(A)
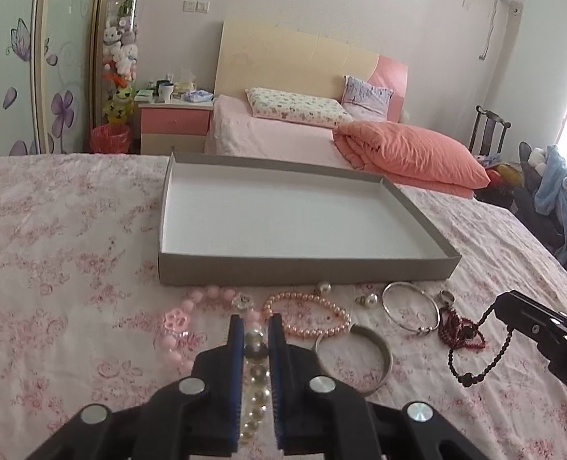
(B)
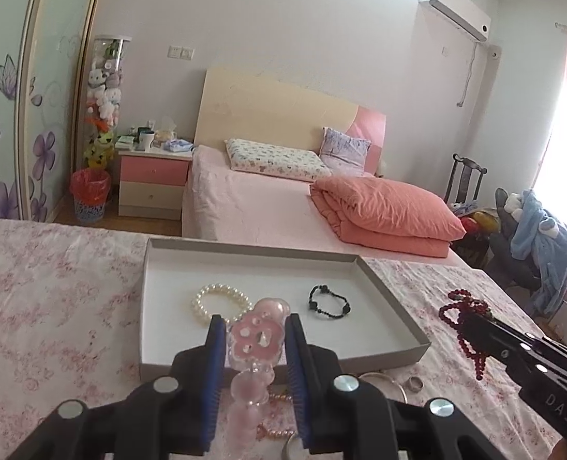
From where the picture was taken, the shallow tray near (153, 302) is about 32.9 centimetres away.
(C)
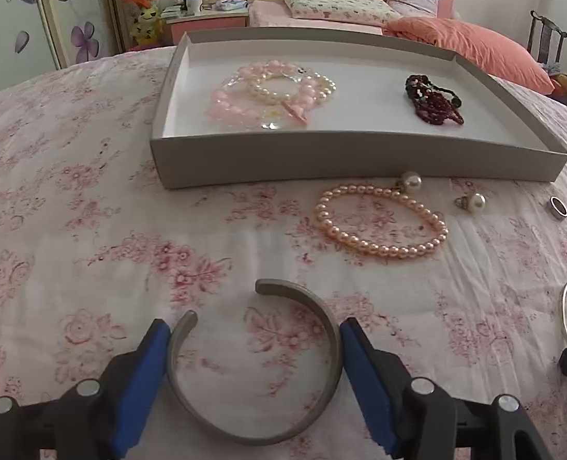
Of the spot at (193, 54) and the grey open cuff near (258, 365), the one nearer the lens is the grey open cuff near (258, 365).
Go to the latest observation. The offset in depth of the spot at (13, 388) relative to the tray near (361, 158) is -8.0 centimetres.
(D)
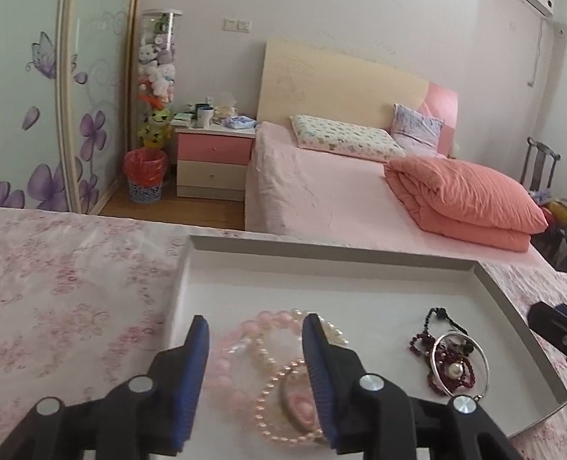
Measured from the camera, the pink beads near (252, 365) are 20.3 centimetres away.
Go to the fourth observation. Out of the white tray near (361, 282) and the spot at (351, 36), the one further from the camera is the spot at (351, 36).
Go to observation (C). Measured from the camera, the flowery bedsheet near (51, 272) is 12.9 centimetres away.
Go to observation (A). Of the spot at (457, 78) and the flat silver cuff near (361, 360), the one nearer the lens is the flat silver cuff near (361, 360).
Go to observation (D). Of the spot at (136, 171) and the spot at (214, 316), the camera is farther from the spot at (136, 171).
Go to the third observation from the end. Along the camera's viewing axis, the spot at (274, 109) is 216.6 centimetres out.
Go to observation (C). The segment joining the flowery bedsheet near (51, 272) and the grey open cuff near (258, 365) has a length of 11.4 centimetres.
